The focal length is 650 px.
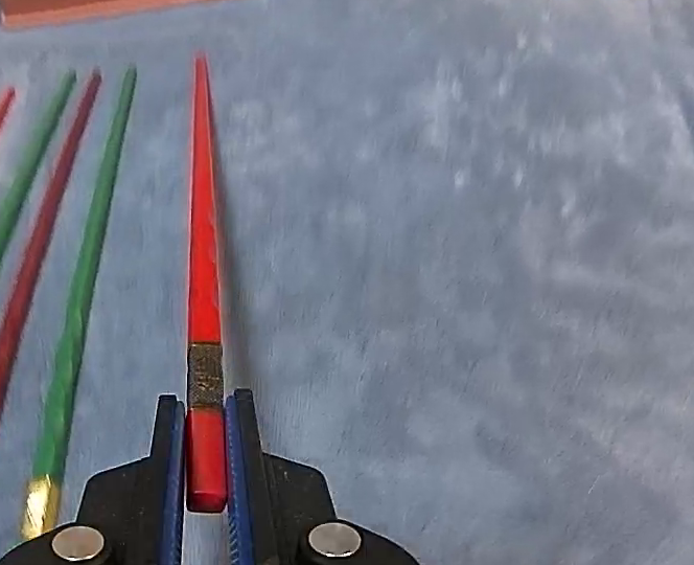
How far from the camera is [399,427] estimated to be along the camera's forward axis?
0.179 m

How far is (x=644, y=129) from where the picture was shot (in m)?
0.244

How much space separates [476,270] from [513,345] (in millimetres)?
29

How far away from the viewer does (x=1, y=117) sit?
273mm

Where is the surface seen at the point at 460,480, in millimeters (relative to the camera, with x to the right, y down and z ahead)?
(32, 53, 169)

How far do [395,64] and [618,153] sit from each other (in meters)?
0.104

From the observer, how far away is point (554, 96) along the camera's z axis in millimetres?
257

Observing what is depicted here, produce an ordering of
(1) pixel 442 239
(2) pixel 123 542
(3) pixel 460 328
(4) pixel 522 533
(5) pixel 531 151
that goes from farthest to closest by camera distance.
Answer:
(5) pixel 531 151 > (1) pixel 442 239 > (3) pixel 460 328 > (4) pixel 522 533 > (2) pixel 123 542

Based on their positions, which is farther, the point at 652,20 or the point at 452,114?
the point at 652,20

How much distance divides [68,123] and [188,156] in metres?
0.068

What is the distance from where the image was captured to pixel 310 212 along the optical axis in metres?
0.228

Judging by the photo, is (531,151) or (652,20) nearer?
(531,151)

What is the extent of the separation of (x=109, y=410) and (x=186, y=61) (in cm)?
17.8

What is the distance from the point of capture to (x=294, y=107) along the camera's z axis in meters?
0.262

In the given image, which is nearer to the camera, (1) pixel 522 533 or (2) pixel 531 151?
(1) pixel 522 533

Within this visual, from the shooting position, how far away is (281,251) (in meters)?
0.218

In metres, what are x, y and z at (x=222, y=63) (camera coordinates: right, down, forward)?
(-0.056, -0.102, 0.286)

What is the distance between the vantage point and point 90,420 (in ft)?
0.600

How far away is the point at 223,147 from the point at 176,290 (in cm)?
7.0

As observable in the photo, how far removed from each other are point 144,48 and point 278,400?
20.6 cm

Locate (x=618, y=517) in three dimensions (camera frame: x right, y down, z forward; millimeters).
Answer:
(77, 63, 159)

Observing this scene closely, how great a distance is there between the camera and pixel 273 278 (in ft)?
0.695

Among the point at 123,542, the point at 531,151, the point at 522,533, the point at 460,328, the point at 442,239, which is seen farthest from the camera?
the point at 531,151
